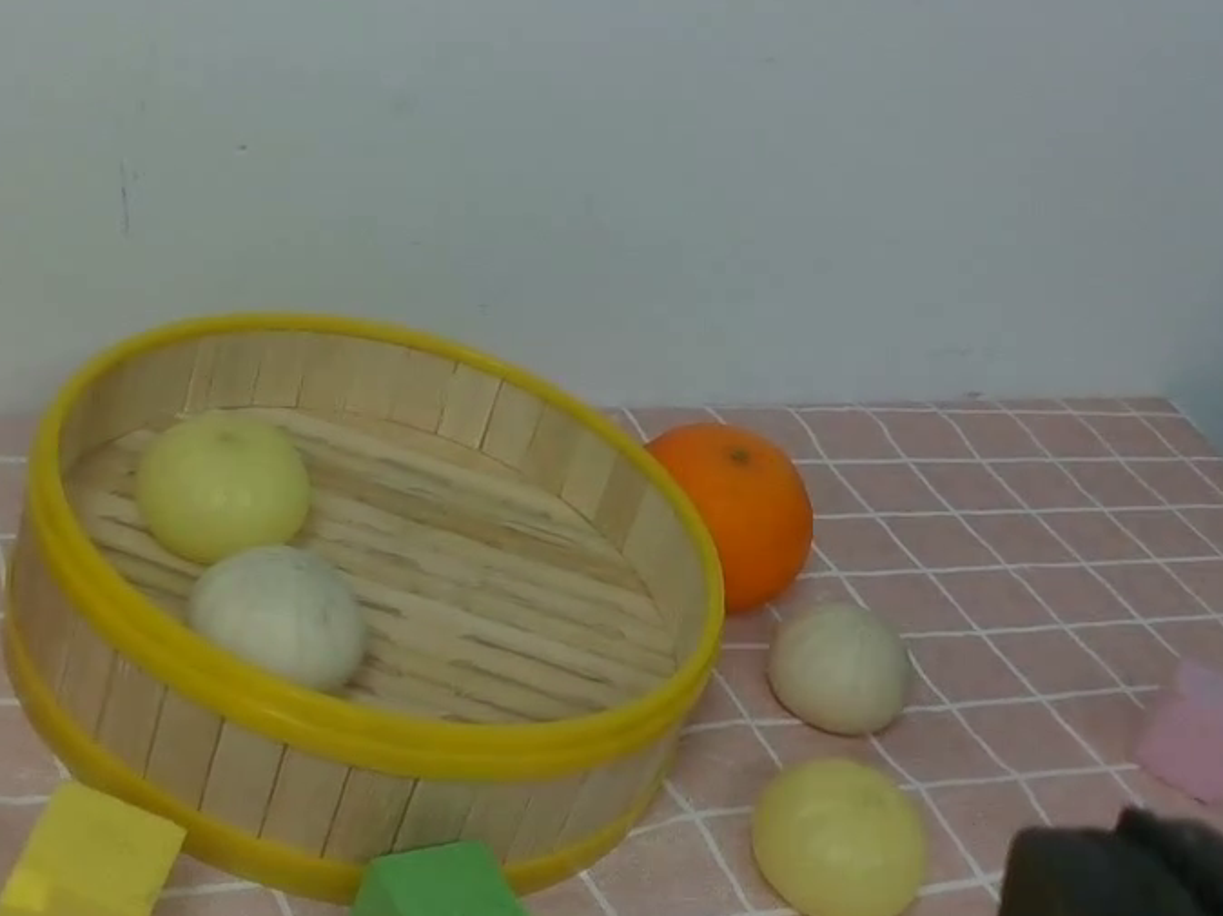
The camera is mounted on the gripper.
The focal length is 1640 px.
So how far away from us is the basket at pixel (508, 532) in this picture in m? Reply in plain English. From the look of it, the basket at pixel (508, 532) is 0.588 m from the camera.
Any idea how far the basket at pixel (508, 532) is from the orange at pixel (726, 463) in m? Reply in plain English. The basket at pixel (508, 532) and the orange at pixel (726, 463) are 0.087 m apart.
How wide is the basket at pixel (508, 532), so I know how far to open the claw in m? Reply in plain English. The true width of the basket at pixel (508, 532) is 0.203 m.
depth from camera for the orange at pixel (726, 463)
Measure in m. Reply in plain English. The orange at pixel (726, 463) has a depth from the camera of 0.607 m.
